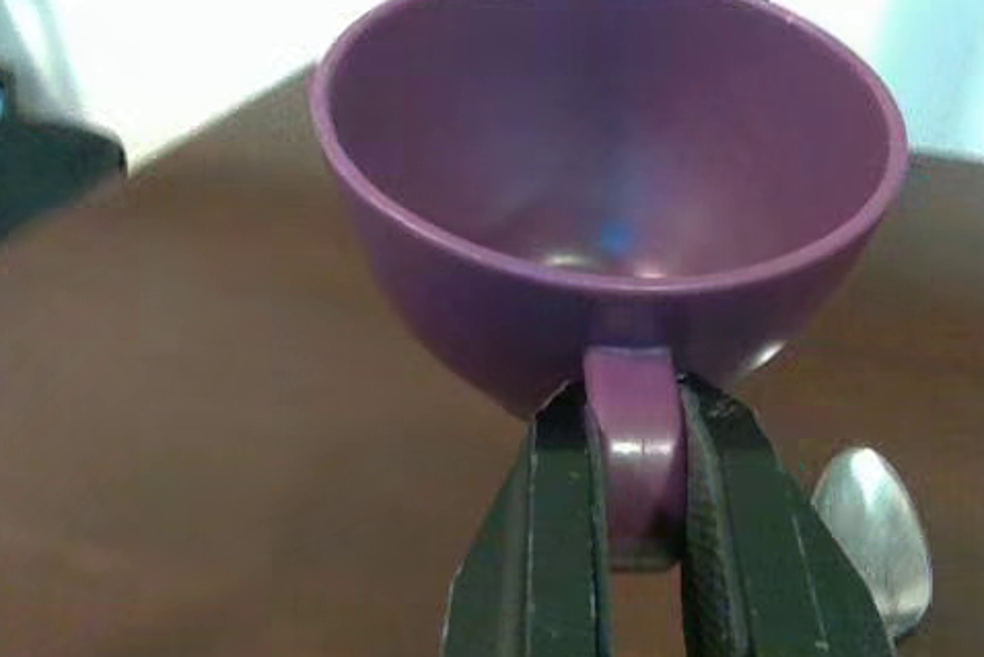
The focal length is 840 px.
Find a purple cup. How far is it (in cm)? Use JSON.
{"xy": [610, 174], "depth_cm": 18.8}
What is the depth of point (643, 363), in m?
0.10
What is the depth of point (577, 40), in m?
0.17
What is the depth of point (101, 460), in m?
0.29
